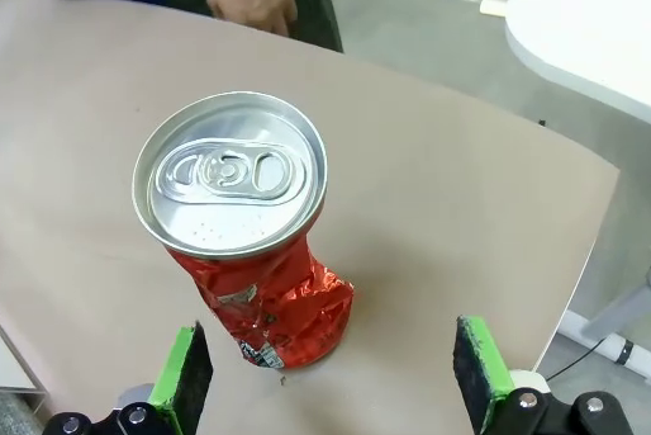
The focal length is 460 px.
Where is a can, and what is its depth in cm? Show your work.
Position in the image: (229, 180)
Edge pixels: (192, 278), (326, 176)
Span in pixels = √((326 - 192)² + (278 - 176)²) = 168 px
True span ≈ 4.6 cm
Distance = focal length · true span / span in pixels = 460 · 4.6 / 168 = 12.6 cm
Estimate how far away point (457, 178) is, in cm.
22.8
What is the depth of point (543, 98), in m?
1.368
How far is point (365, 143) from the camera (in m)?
0.251
